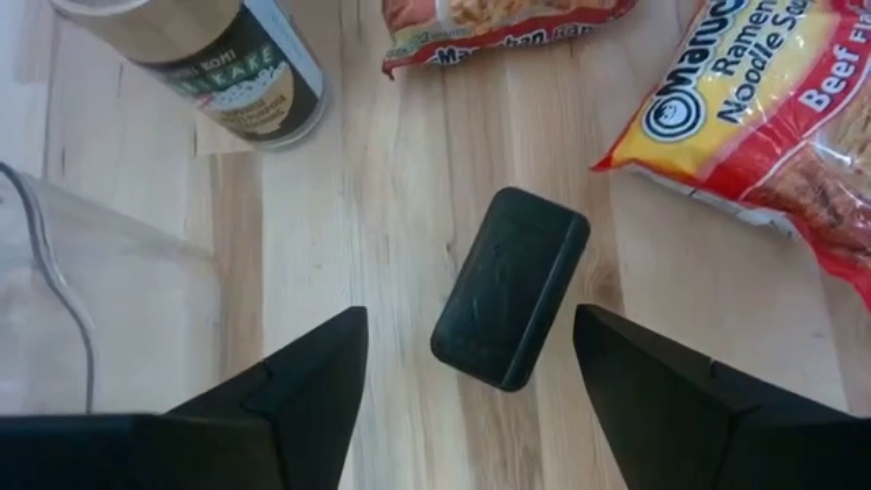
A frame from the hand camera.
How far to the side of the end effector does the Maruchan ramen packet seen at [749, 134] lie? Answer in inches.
right by 4.3 inches

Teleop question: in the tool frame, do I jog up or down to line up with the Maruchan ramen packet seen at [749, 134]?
up

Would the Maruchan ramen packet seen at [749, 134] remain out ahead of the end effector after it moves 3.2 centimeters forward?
yes

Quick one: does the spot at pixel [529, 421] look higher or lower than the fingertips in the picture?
lower

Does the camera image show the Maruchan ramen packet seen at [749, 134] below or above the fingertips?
above

